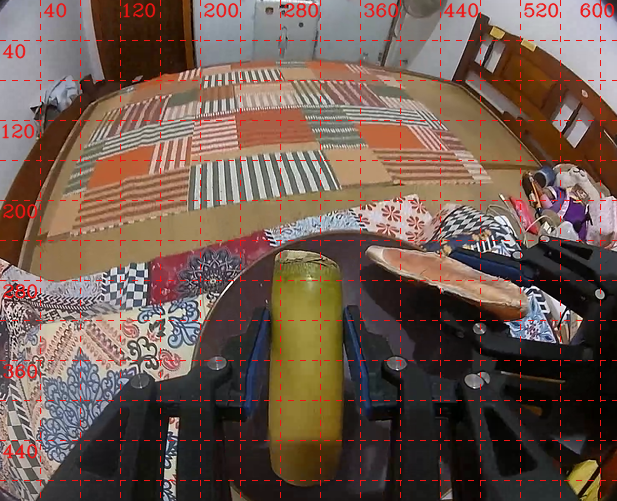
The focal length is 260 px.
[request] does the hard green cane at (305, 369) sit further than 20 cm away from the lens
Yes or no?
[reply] No
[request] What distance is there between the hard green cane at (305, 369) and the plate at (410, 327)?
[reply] A straight line from the hard green cane at (305, 369) to the plate at (410, 327) would be 9.5 cm long.
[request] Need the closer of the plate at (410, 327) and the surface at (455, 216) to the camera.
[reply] In the comparison between the plate at (410, 327) and the surface at (455, 216), the closer to the camera is the plate at (410, 327).
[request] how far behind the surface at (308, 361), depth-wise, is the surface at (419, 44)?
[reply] Taking the surface at (308, 361) as the reference, the surface at (419, 44) is farther away by 121.3 cm.
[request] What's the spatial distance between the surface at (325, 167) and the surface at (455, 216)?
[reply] The distance separating the surface at (325, 167) and the surface at (455, 216) is roughly 28.5 cm.
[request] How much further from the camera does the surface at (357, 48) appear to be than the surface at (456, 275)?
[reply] The distance from the camera to the surface at (357, 48) exceeds that to the surface at (456, 275) by 140.8 cm.
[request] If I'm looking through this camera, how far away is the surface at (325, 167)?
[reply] The estimated depth of the surface at (325, 167) from the camera is 52.7 cm.
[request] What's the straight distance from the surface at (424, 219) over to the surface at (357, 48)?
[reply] The real-world distance between the surface at (424, 219) and the surface at (357, 48) is approximately 181.4 cm.
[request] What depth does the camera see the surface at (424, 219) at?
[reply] Measured from the camera, the surface at (424, 219) is 48.8 cm away.
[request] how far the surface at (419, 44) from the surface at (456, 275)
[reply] The segment joining the surface at (419, 44) and the surface at (456, 275) has a length of 203.0 cm.
